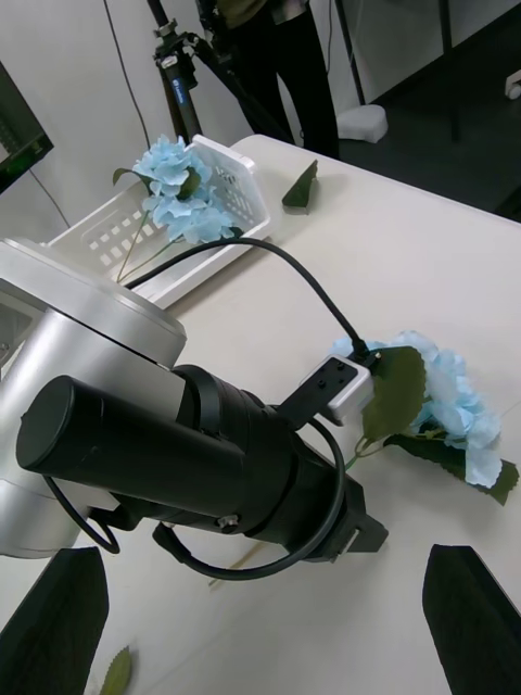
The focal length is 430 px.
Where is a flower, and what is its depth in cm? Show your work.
Location: (449, 396)
Endpoints: (411, 426), (472, 389)
Size in the image = sqrt((472 - 411)^2 + (426 - 389)^2) = 71 px
Physical size: about 5.4 cm
Depth = focal length * physical size / size in the image = 430 * 5.4 / 71 = 32.7 cm
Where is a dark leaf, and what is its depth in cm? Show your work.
Location: (192, 181)
Endpoints: (185, 198), (195, 171)
Size in the image = sqrt((195 - 185)^2 + (198 - 171)^2) = 29 px
Physical size: about 4.4 cm
Depth = focal length * physical size / size in the image = 430 * 4.4 / 29 = 65.2 cm
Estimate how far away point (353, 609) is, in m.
0.317
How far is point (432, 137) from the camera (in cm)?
201.0
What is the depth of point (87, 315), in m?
0.181
